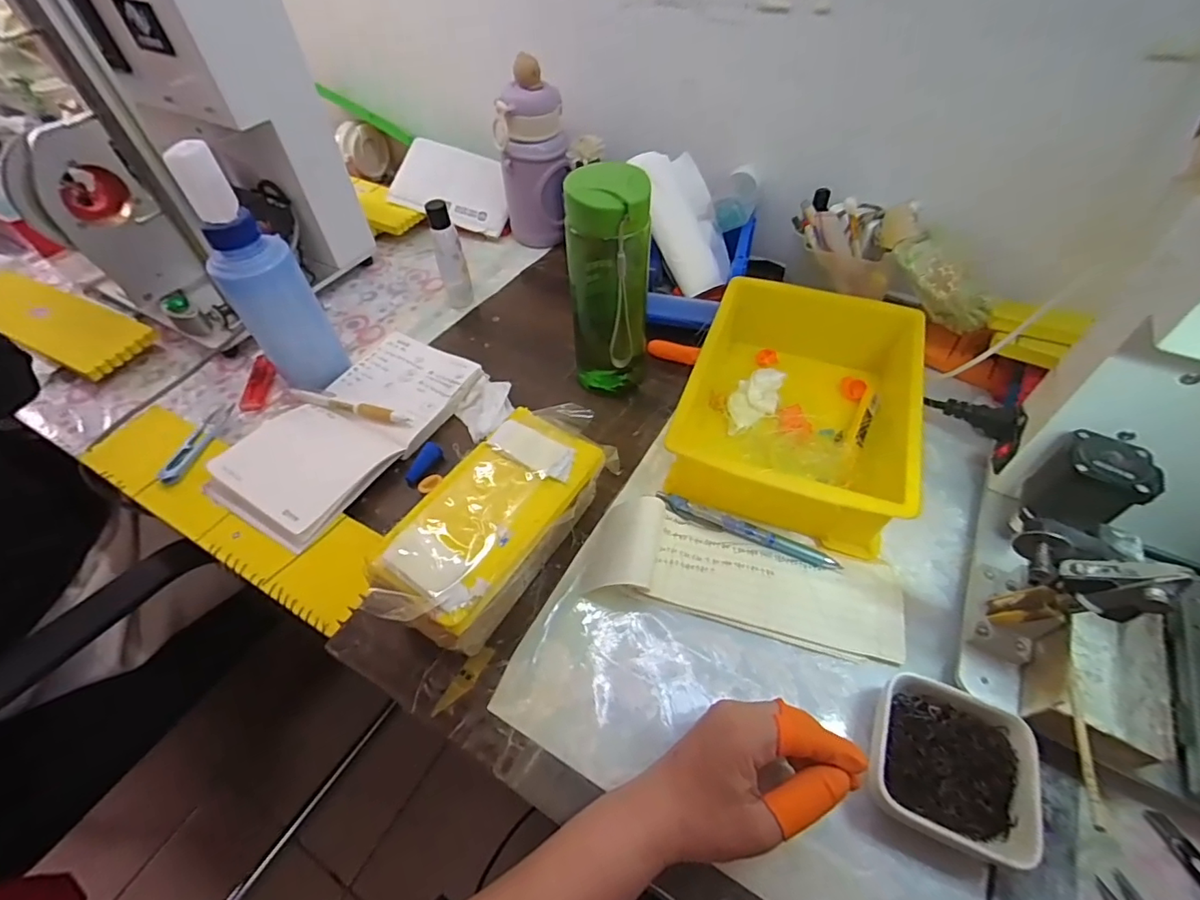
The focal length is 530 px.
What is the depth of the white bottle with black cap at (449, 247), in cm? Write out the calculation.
Opposite edges: (433, 199), (464, 308)
Actual span: about 13.0 cm
Span in the image = sqrt((464 - 433)^2 + (308 - 199)^2) = 113 px
Depth = focal length * actual span / span in the image = 530 * 13.0 / 113 = 61.0 cm
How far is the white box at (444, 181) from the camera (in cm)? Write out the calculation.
Opposite edges: (391, 183), (508, 220)
Actual span: about 16.9 cm
Span in the image = sqrt((508 - 391)^2 + (220 - 183)^2) = 123 px
Depth = focal length * actual span / span in the image = 530 * 16.9 / 123 = 72.8 cm
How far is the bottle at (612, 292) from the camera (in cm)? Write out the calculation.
Opposite edges: (607, 161), (607, 393)
Actual span: about 20.4 cm
Span in the image = 393 - 161 = 232 px
Depth = focal length * actual span / span in the image = 530 * 20.4 / 232 = 46.6 cm
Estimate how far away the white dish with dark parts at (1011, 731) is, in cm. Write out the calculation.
Opposite edges: (894, 677), (1035, 867)
Actual span: about 13.7 cm
Span in the image = sqrt((1035 - 894)^2 + (867 - 677)^2) = 237 px
Depth = focal length * actual span / span in the image = 530 * 13.7 / 237 = 30.6 cm
